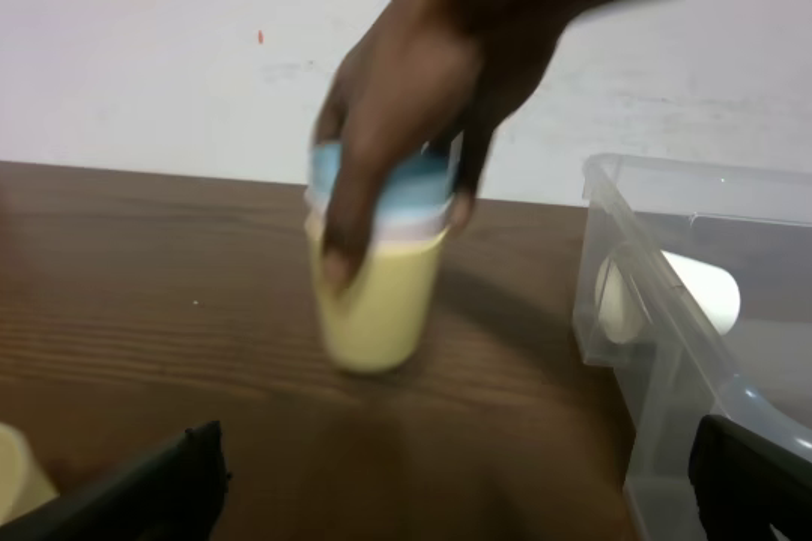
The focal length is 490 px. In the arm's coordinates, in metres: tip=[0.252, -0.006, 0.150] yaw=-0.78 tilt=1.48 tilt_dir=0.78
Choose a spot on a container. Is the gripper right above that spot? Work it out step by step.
Container: at (811, 373)
Spot straight below the gripper: below the picture
Error right in the picture ≈ 0.296 m
Error up in the picture ≈ 0.214 m
Picture right, in the arm's axes = (cos(yaw), sin(yaw)) = (cos(-0.78), sin(-0.78)) = (0.711, -0.703)
Picture up, in the arm's axes = (-sin(yaw), cos(yaw)) = (0.703, 0.711)
Move = error right × picture right + error up × picture up = 0.296 × (0.711, -0.703) + 0.214 × (0.703, 0.711) = (0.361, -0.056) m
New position = tip + move = (0.252, -0.006) + (0.361, -0.056) = (0.613, -0.062) m
Length of the move = √(0.361² + (-0.056)²) = 0.365 m
Lined up (within 0.02 m)? 0.365 ≥ 0.02, so no
